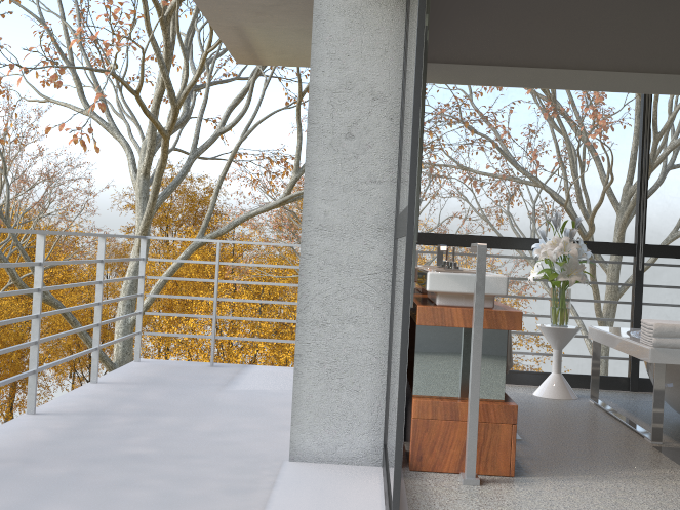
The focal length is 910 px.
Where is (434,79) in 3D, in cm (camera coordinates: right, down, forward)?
(69, -129, 667)

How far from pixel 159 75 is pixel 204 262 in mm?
12354

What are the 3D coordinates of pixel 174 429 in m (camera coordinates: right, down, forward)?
(-0.82, 0.86, 4.51)

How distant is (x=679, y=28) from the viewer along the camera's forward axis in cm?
663

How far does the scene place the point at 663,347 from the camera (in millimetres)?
4784

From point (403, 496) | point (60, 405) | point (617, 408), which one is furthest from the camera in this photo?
point (617, 408)

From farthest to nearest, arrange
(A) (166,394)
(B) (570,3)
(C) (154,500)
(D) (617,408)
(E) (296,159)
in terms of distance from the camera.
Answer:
(E) (296,159) → (B) (570,3) → (D) (617,408) → (A) (166,394) → (C) (154,500)

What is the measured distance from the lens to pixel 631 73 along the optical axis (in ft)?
21.7

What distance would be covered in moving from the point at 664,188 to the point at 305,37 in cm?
391

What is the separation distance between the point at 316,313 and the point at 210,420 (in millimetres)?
1174

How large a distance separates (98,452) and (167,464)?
36 cm

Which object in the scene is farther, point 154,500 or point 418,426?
point 418,426

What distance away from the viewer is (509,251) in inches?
324

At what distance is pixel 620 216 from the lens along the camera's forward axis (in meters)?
18.9

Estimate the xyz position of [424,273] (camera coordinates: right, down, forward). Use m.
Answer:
(0.39, 0.08, 4.17)

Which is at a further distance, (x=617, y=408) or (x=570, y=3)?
(x=570, y=3)

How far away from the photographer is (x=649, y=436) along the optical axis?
4879 millimetres

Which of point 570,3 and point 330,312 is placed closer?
point 330,312

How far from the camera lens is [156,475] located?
362cm

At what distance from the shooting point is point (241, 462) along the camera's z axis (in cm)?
391

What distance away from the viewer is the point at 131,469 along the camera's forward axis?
370cm

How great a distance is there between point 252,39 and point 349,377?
118 inches

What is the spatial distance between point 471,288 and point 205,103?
52.3ft
